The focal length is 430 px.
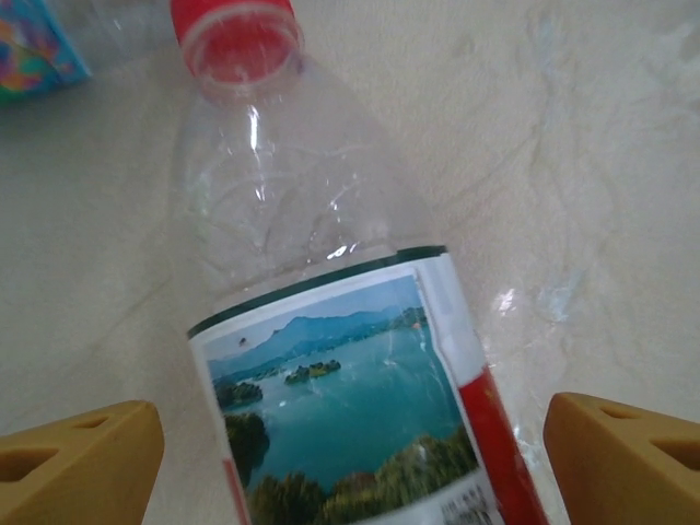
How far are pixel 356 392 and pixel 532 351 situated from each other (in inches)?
3.80

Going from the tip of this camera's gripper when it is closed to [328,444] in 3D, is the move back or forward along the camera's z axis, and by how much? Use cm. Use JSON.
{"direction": "back", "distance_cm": 2.4}

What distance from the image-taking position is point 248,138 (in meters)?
0.136

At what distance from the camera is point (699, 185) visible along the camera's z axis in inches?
6.34

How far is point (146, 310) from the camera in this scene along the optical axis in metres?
0.128

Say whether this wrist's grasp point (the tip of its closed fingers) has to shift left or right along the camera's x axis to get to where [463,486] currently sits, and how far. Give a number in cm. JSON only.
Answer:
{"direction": "right", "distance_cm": 1.8}

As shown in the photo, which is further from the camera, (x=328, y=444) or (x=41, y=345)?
(x=41, y=345)

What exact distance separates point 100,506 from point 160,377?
2.18 inches

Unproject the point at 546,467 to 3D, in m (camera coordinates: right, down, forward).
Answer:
(0.067, 0.070, 0.142)

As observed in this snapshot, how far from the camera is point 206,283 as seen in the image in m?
0.131

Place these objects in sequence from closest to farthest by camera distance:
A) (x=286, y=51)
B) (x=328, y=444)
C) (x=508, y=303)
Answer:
(x=328, y=444) < (x=286, y=51) < (x=508, y=303)

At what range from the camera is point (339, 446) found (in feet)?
0.228

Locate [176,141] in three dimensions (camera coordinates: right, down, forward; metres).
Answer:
(-0.053, -0.037, 0.133)

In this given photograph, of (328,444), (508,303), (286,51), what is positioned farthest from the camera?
(508,303)

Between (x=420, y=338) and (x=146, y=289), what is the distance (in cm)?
9.1

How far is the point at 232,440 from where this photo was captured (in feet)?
0.253

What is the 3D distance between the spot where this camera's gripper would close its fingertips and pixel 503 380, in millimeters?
71

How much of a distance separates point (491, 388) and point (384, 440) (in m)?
0.026

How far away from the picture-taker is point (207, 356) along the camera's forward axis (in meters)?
0.081

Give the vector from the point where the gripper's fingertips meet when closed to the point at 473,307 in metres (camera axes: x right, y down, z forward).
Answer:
(0.042, -0.018, 0.049)

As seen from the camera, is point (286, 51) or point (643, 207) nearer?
point (286, 51)

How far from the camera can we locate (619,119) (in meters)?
0.159

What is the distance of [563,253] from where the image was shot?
0.492ft

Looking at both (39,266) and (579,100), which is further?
(579,100)

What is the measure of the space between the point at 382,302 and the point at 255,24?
0.084 metres

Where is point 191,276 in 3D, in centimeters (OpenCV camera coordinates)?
(-4.7, 0.5, 13.1)
